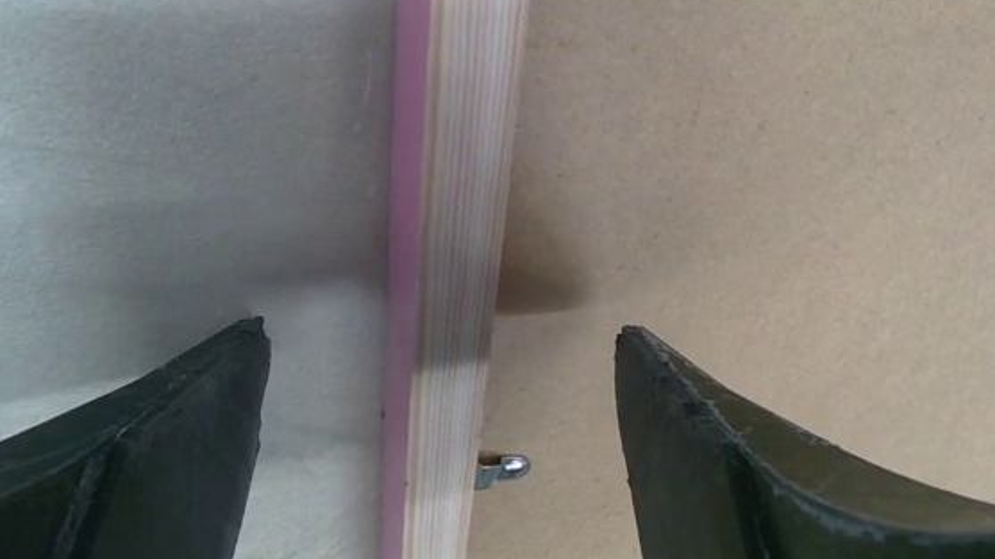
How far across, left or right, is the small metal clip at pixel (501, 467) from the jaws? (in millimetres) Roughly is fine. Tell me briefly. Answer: 15 millimeters right, roughly.
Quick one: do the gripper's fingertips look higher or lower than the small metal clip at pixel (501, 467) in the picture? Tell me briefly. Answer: The gripper's fingertips are higher in the picture.
